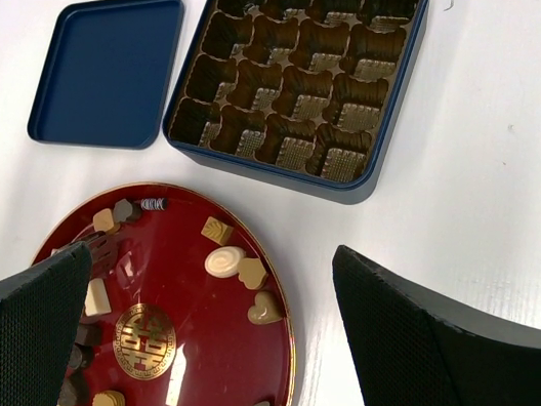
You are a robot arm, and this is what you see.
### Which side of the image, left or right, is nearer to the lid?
Left.

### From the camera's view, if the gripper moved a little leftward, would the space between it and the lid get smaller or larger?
Smaller.

